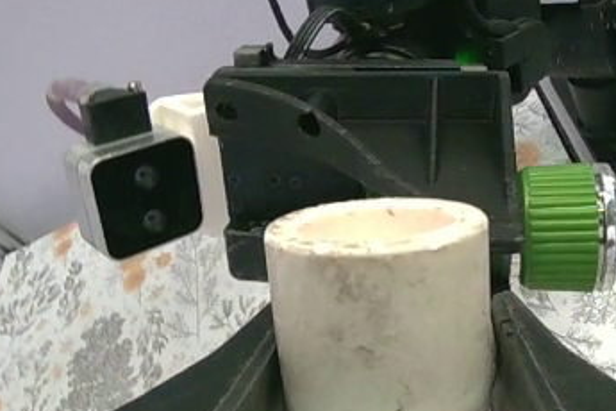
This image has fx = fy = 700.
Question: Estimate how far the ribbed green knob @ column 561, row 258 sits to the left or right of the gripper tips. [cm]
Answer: 4.5 cm to the right.

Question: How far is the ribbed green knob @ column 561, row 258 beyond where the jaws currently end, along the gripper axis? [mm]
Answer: About 32 mm.

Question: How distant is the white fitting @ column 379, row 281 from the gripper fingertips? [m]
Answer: About 0.043 m.

